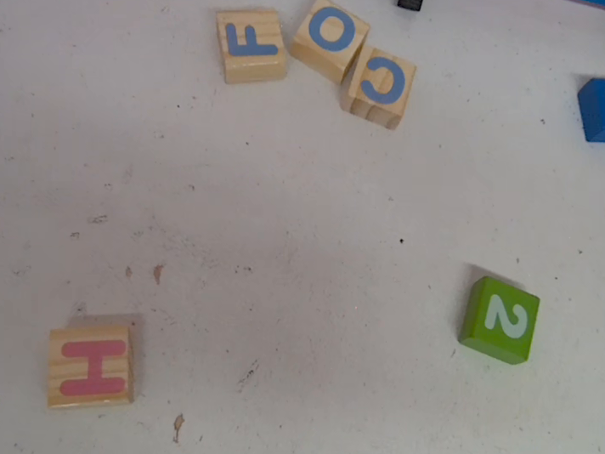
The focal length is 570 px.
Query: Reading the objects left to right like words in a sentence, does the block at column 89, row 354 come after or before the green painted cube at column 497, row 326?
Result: before
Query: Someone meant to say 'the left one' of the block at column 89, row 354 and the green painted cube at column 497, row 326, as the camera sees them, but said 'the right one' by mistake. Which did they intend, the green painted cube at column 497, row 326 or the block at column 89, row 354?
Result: the block
